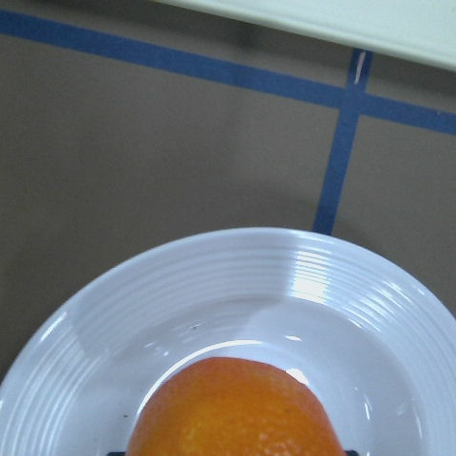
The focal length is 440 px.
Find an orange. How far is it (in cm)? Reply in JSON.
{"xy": [224, 406], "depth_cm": 13.8}
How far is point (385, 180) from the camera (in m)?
0.211
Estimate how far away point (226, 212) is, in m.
0.205
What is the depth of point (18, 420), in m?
0.172
